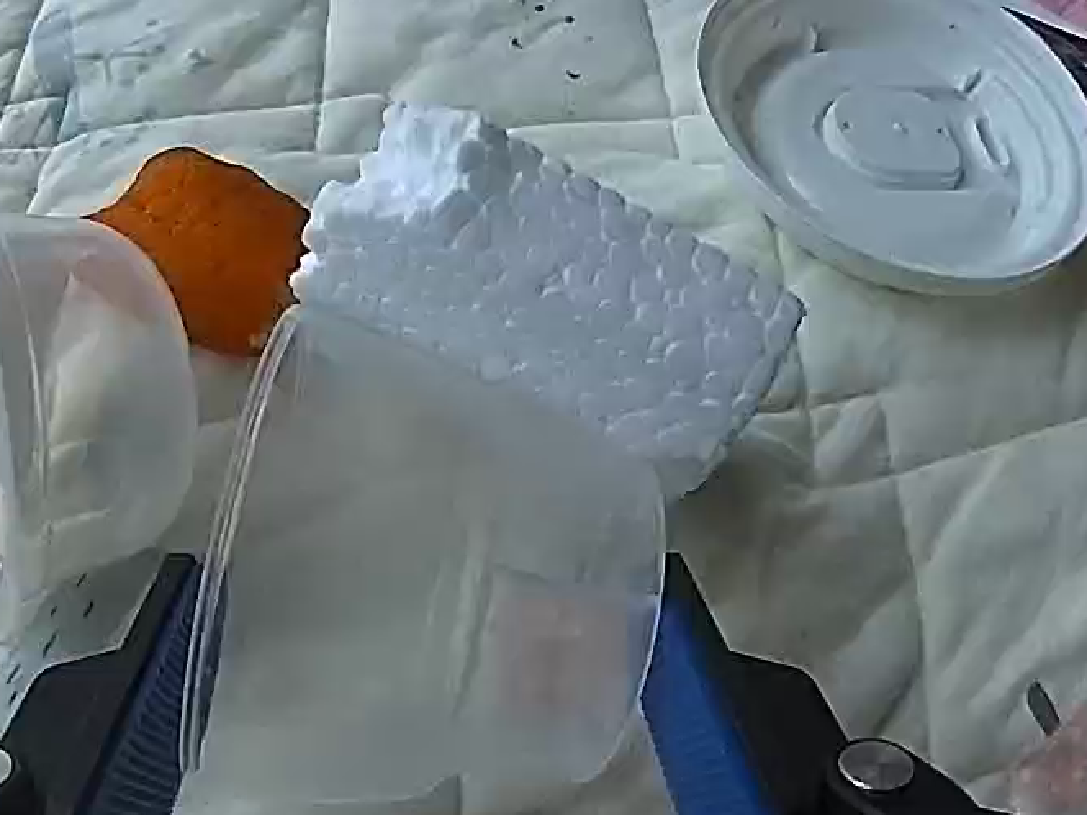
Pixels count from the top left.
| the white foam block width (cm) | 2.8 |
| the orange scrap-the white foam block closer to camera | white foam block |
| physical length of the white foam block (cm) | 6.0 |
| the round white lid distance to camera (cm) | 20.6 |
